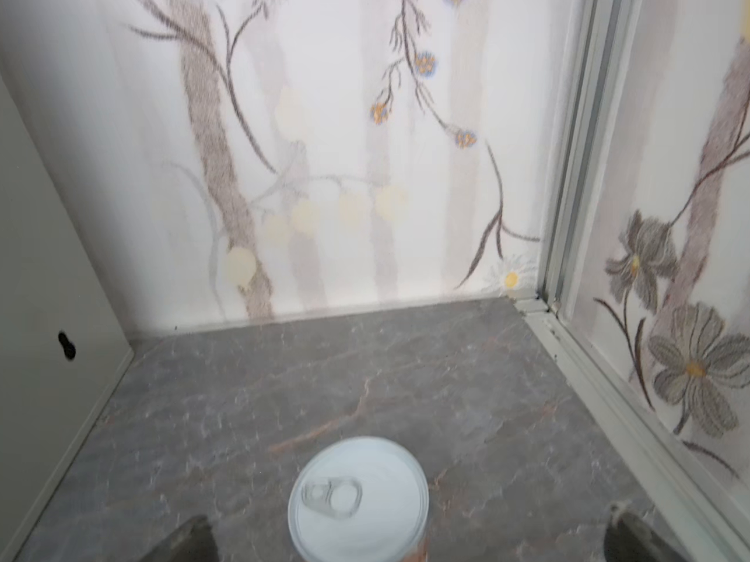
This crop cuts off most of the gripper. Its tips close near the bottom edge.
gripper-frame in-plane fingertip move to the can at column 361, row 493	0.024 m to the left and 0.094 m down.
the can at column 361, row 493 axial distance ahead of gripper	0.091 m.
